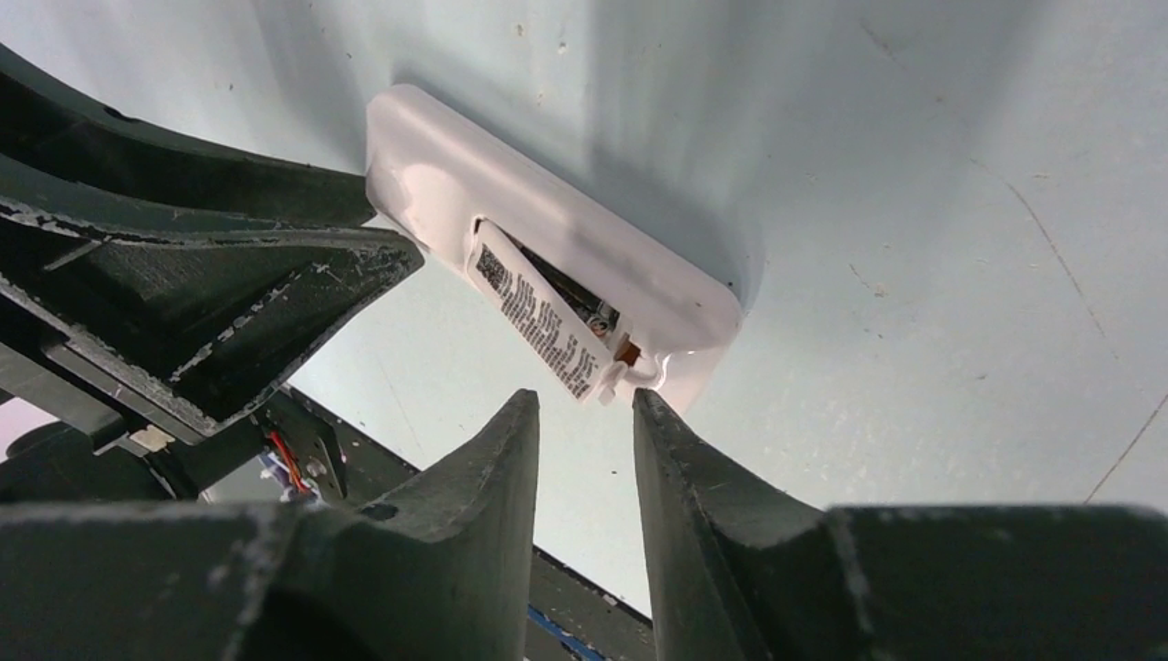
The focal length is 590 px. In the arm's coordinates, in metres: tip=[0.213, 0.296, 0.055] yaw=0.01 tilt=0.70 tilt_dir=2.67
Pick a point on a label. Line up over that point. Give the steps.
Label: pixel (573, 351)
Spot straight below the gripper: (605, 385)
Offset right in the picture ≈ -0.011 m
Offset up in the picture ≈ 0.005 m
Picture right, in the arm's axes = (cos(yaw), sin(yaw)) = (cos(0.01), sin(0.01)) = (1.000, 0.010)
Picture up, in the arm's axes = (-sin(yaw), cos(yaw)) = (-0.010, 1.000)
Move = offset right * picture right + offset up * picture up = -0.011 * (1.000, 0.010) + 0.005 * (-0.010, 1.000) = (-0.011, 0.005) m
Goal = tip + move = (0.213, 0.296) + (-0.011, 0.005) = (0.202, 0.301) m
Distance to move = sqrt((-0.011)^2 + 0.005^2) = 0.012 m
Lined up before moving (within 0.02 m)? 0.012 < 0.02, so yes
